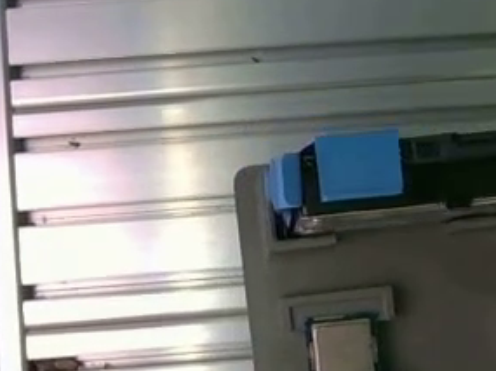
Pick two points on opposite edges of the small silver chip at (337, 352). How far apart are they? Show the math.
True size ≈ 3.4 cm
Endpoints: (310, 355), (375, 350)
Size in the image = √((375 − 310)² + (355 − 350)²) = 65 px
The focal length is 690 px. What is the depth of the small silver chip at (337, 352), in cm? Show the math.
Distance from the camera = focal length × true size / size in the image = 690 × 3.4 / 65 = 36.1 cm
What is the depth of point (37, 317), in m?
0.369
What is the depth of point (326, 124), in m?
0.377
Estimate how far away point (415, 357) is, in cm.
36.3
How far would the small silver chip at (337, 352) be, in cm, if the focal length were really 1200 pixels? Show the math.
Distance from the camera = focal length × true size / size in the image = 1200 × 3.4 / 65 = 62.8 cm
